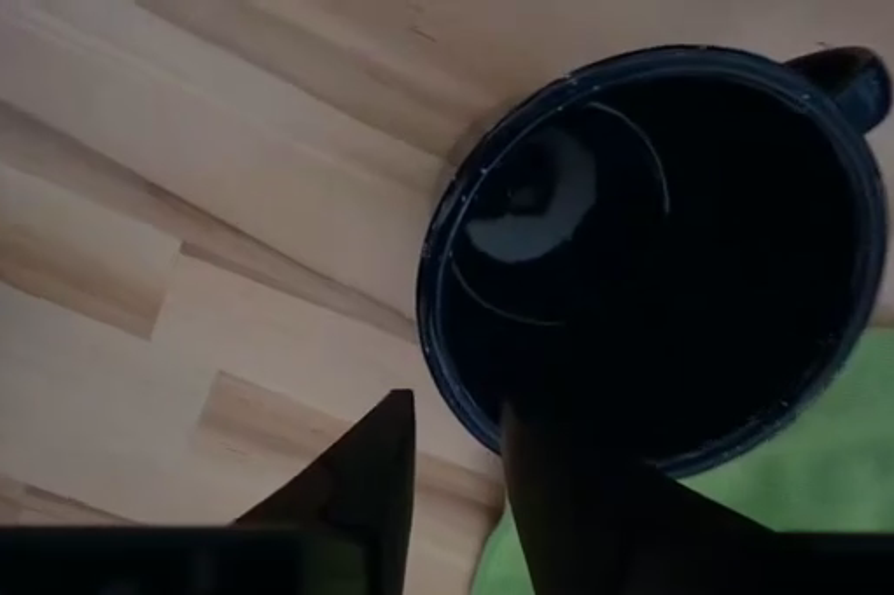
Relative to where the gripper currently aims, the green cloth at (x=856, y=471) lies 173 mm right and 82 mm down.
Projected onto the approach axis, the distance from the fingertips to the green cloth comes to 99 mm.
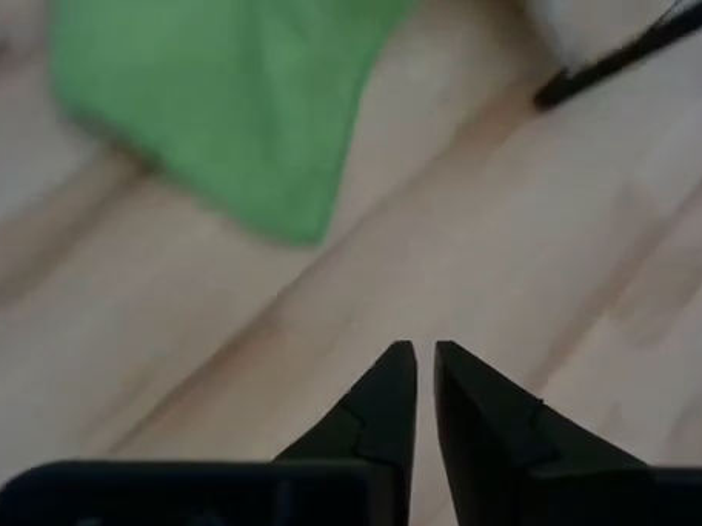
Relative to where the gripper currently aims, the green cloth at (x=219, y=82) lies 82 mm left and 63 mm up.
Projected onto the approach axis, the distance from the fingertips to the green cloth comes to 141 mm.
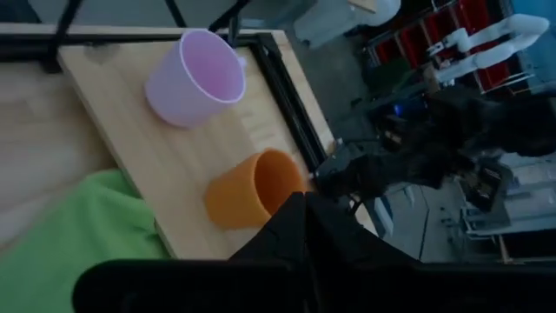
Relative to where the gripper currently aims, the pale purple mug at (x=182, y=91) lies 110 mm left and 22 mm up.
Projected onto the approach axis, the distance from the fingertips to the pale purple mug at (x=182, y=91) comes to 196 mm.
